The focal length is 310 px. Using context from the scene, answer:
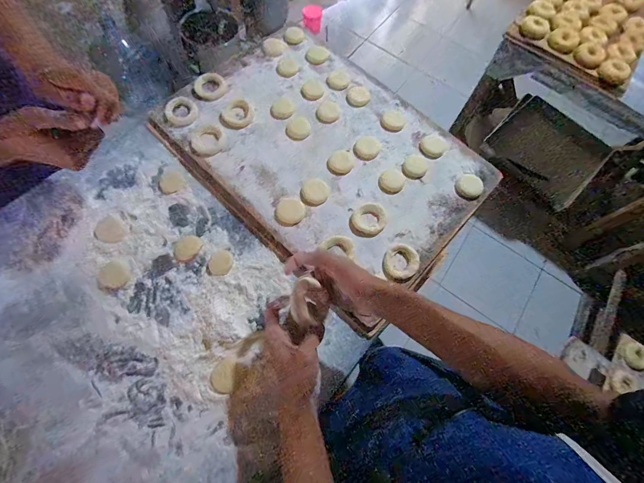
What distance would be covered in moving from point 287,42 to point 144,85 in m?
1.319

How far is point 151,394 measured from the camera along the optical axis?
18.33 inches

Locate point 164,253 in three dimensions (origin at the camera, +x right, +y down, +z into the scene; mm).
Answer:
(-276, 21, 547)

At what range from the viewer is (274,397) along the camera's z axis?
1.564ft

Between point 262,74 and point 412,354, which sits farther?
point 262,74

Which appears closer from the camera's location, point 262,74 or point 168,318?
point 168,318

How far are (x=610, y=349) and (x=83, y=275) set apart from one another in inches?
30.40

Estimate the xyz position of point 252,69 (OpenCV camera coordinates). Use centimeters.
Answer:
(-15.5, -38.4, 69.7)

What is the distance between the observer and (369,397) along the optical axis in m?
0.465

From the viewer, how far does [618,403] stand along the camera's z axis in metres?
0.306

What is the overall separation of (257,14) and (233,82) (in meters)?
1.395

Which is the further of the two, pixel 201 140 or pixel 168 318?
pixel 201 140

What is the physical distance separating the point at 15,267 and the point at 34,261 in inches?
1.07

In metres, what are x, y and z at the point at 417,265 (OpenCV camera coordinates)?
(0.165, 0.041, 0.538)

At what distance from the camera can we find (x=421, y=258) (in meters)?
0.543

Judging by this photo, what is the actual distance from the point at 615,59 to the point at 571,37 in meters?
0.170

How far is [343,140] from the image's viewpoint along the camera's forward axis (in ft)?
2.075

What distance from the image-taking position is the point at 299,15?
2090 millimetres

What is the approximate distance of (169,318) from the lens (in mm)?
506

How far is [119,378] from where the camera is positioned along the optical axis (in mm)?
471

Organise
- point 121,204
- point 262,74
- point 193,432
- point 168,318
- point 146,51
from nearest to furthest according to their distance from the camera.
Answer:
point 193,432 → point 168,318 → point 121,204 → point 262,74 → point 146,51

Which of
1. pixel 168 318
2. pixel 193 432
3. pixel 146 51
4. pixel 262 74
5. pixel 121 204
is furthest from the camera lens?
pixel 146 51

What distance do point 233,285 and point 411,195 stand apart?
14.45 inches
